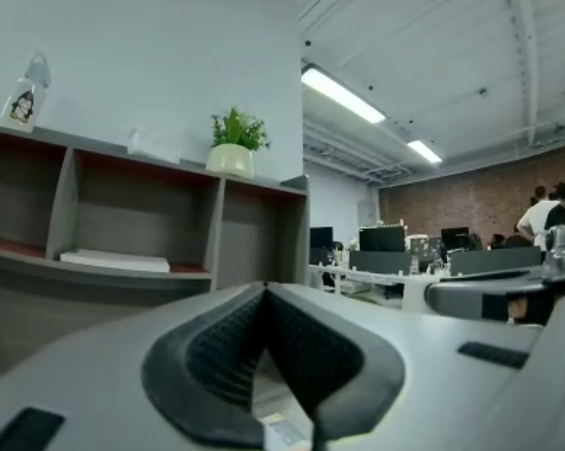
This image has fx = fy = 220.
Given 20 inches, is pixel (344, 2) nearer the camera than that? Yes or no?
no
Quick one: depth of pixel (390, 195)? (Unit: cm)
493.0
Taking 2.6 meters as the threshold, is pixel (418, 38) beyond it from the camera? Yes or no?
no
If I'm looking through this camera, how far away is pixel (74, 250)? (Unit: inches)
12.6
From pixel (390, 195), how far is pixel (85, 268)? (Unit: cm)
550.7
